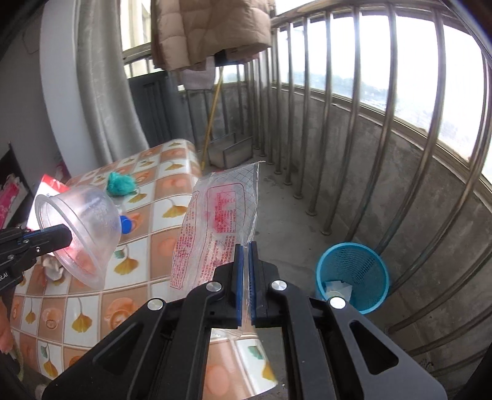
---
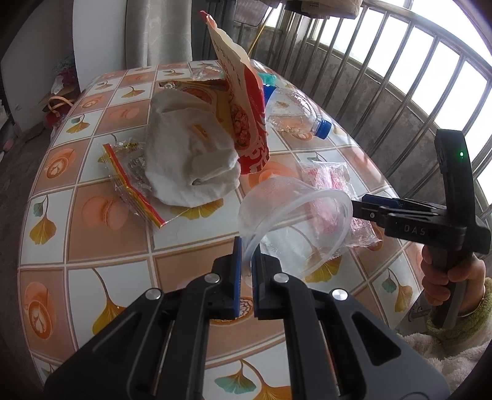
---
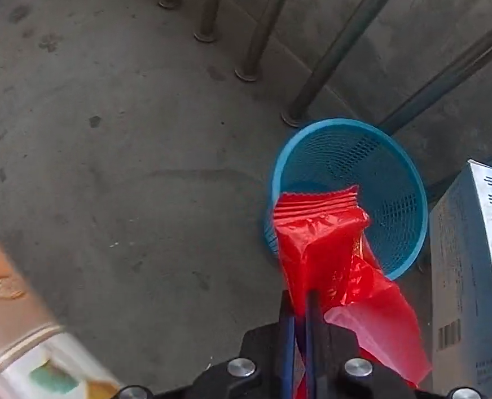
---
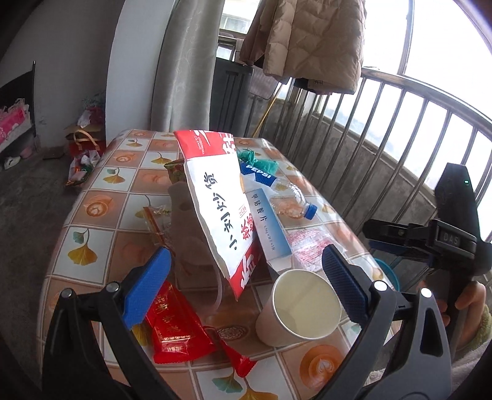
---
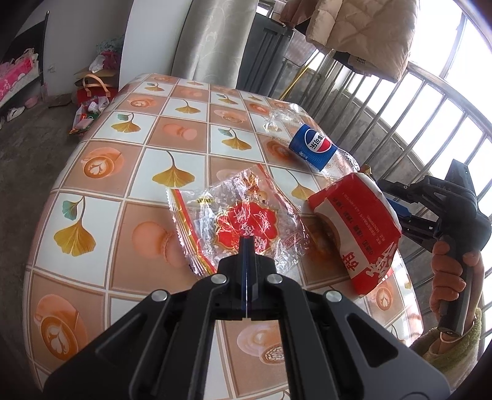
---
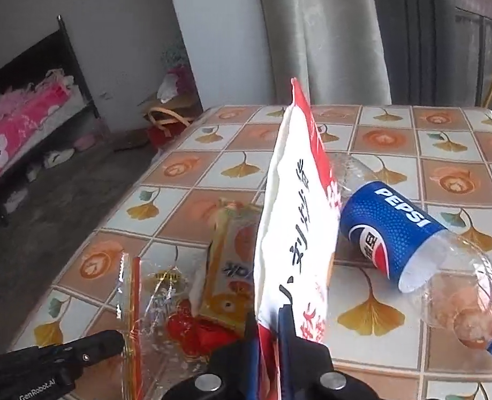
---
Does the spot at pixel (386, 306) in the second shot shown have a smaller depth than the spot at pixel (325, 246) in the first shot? yes
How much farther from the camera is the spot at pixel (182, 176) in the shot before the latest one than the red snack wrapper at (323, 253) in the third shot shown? 11.1 centimetres
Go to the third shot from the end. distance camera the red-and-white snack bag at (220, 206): 18.0 centimetres
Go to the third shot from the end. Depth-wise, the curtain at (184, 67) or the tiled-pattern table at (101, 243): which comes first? the tiled-pattern table
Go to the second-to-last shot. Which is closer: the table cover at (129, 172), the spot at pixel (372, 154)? the table cover at (129, 172)
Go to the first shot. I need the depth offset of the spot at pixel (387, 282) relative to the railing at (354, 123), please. -10.5 centimetres
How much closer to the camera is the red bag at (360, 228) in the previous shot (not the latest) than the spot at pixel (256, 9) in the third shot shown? 57.0 centimetres
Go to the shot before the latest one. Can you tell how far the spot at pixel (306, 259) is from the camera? 21.3 centimetres
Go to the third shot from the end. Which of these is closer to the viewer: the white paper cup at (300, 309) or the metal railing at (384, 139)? the white paper cup
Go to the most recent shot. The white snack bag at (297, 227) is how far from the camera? 14.3 centimetres
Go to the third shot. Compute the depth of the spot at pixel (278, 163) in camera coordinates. 45.2 centimetres
